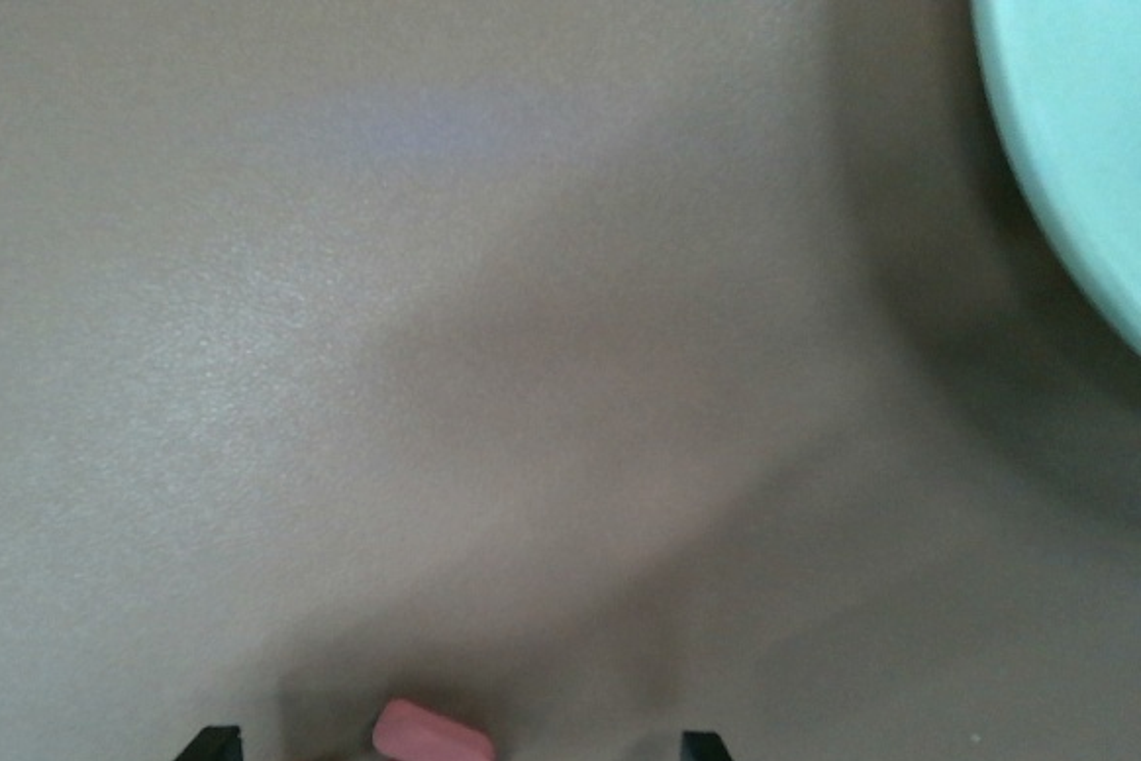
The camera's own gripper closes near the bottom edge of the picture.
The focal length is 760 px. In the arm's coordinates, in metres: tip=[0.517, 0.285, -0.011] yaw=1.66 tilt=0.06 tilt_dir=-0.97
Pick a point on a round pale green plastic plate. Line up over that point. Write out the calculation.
Round pale green plastic plate: at (1059, 59)
Going straight down, the gripper lands at: (468, 750)
Gap right in the picture ≈ 0.100 m
Gap up in the picture ≈ 0.130 m
Picture right, in the arm's axes = (cos(yaw), sin(yaw)) = (cos(1.66), sin(1.66)) = (-0.089, 0.996)
Picture up, in the arm's axes = (-sin(yaw), cos(yaw)) = (-0.996, -0.089)
Move = gap right × picture right + gap up × picture up = 0.100 × (-0.089, 0.996) + 0.130 × (-0.996, -0.089) = (-0.138, 0.088) m
New position = tip + move = (0.517, 0.285) + (-0.138, 0.088) = (0.379, 0.373) m
Length of the move = √((-0.138)² + 0.088²) = 0.164 m
Lined up to begin with (within 0.02 m)? 0.164 ≥ 0.02, so no
